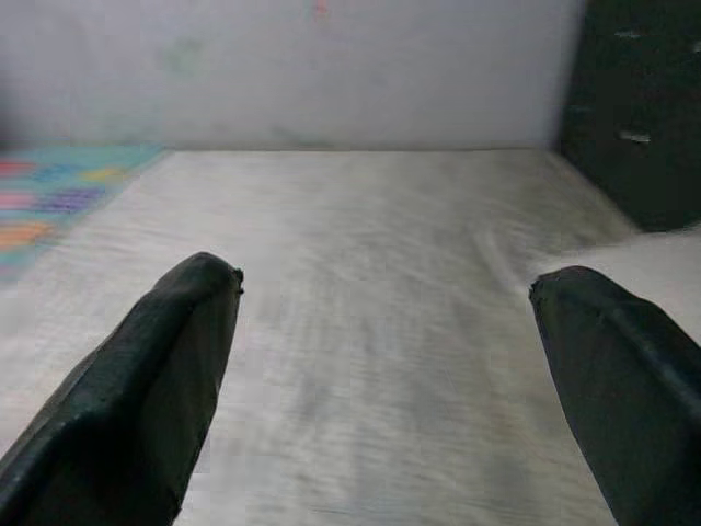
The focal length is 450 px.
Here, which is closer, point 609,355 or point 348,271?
point 609,355

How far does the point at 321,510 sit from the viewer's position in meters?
0.465

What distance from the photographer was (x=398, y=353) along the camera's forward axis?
2.162 feet

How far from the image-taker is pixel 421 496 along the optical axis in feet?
1.557

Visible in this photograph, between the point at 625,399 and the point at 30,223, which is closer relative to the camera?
the point at 625,399

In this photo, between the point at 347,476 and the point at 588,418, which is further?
the point at 347,476

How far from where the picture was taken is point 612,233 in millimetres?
942

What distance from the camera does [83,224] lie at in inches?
41.45

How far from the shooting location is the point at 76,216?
1082mm

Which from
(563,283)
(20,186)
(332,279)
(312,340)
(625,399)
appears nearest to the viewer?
(625,399)

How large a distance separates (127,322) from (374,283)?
74.8 cm

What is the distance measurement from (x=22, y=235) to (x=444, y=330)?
95.6 centimetres

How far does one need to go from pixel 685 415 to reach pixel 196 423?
75 millimetres

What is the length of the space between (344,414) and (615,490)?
518 millimetres

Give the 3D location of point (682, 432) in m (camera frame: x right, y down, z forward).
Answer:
(0.046, 0.024, 0.061)

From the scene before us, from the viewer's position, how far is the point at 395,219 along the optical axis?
1019mm

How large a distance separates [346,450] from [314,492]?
0.060 metres

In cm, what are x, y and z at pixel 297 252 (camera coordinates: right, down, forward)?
(-10.6, -1.1, 90.7)

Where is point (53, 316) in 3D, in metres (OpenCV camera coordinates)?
(-0.506, 0.099, 0.761)

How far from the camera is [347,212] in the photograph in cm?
105.9

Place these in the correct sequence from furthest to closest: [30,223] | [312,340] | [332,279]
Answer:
[30,223] > [332,279] > [312,340]

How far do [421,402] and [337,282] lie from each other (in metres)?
0.300

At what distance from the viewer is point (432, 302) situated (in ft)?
2.491
